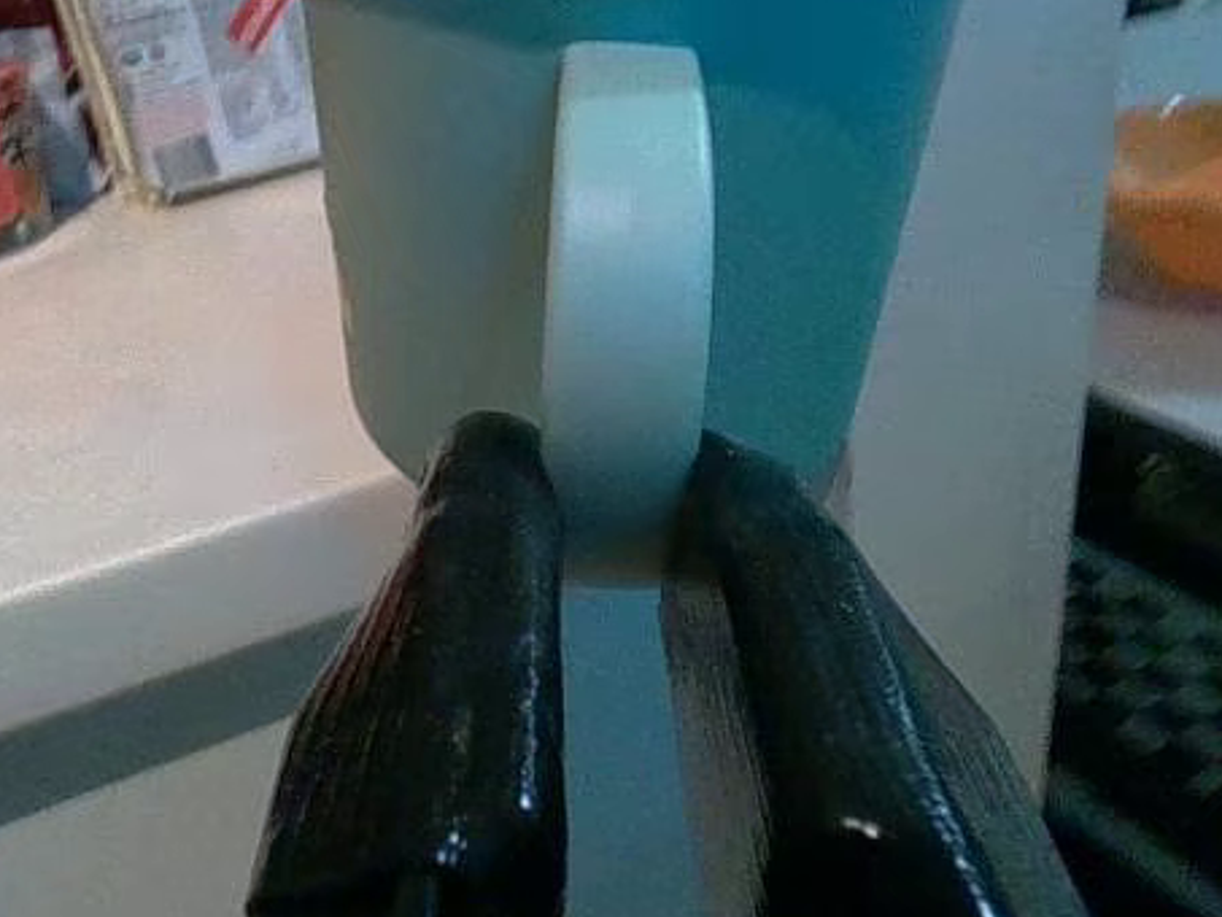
the handle at pixel (632, 157) end-to-end length ... 4.7 cm
the handle at pixel (632, 157) width ... 1.3 cm
the mug at pixel (632, 9) observed depth ... 9.9 cm
